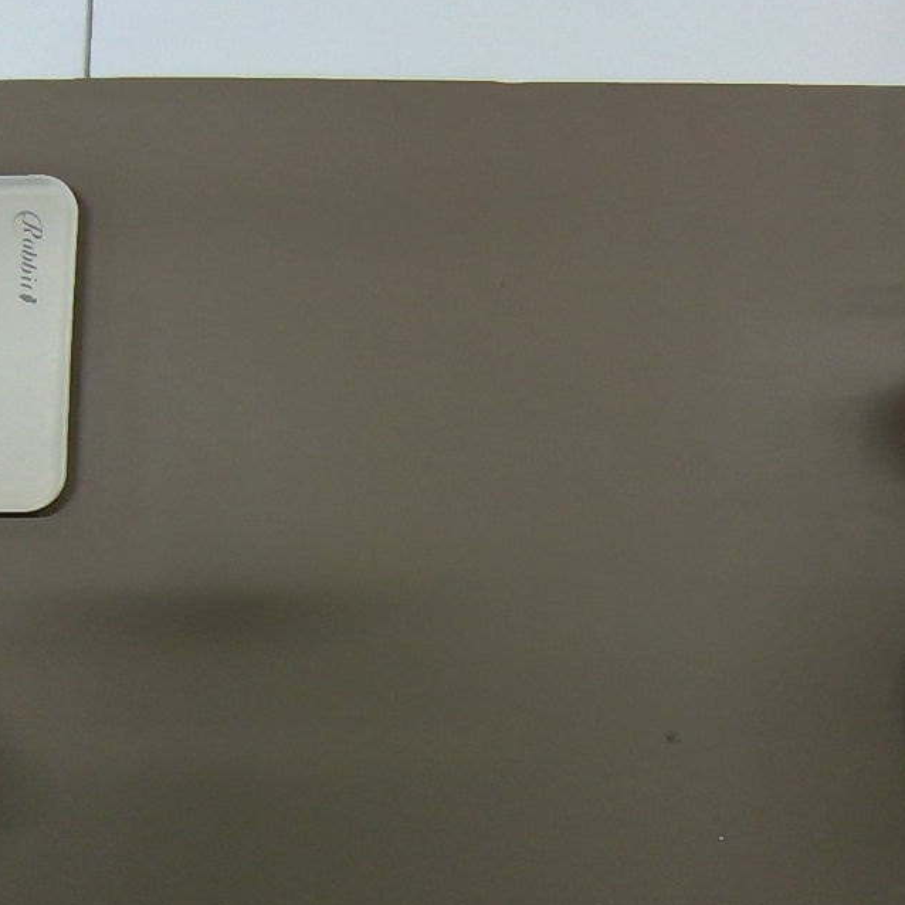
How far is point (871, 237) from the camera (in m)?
0.89
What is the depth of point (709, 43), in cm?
90.9
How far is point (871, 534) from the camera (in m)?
0.85
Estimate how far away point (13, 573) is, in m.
0.84
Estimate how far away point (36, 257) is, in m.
0.88
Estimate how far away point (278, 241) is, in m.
0.89
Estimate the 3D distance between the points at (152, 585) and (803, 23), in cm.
78.8
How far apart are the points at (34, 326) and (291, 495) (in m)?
0.28
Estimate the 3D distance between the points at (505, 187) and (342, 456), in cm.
28.8
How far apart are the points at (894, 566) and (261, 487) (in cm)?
55.9
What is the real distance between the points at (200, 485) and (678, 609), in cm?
43.5
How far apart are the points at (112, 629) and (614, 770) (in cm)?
45.1
